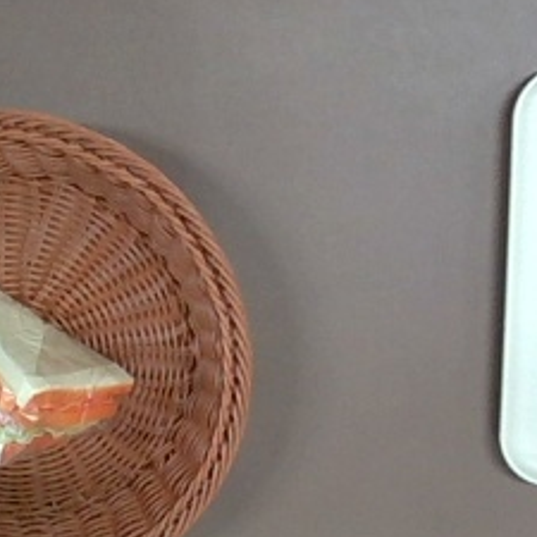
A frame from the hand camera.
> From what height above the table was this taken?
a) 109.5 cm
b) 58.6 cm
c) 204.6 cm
b
